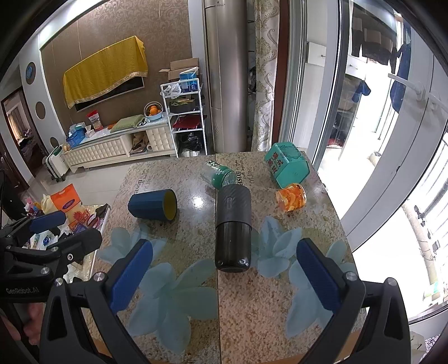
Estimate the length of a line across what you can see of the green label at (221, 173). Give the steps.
Real span ≈ 6.2 cm
Edges: (213, 187), (226, 166)
Apparent span = √((226 - 213)² + (187 - 166)²) = 25 px
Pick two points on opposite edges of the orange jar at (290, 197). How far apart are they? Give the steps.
Real span ≈ 5.6 cm
Edges: (287, 186), (295, 210)
Apparent span = √((295 - 287)² + (210 - 186)²) = 25 px
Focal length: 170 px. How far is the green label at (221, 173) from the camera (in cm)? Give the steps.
Distance = focal length · real span / apparent span = 170 · 6.2 / 25 = 42.2 cm
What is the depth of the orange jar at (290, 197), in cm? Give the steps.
Distance = focal length · real span / apparent span = 170 · 5.6 / 25 = 38.1 cm
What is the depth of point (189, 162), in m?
0.544
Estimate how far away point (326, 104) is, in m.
0.716
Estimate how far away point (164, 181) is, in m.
0.489
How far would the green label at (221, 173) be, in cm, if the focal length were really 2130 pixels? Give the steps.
Distance = focal length · real span / apparent span = 2130 · 6.2 / 25 = 528.2 cm
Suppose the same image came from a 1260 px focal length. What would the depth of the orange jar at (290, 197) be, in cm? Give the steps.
Distance = focal length · real span / apparent span = 1260 · 5.6 / 25 = 282.2 cm
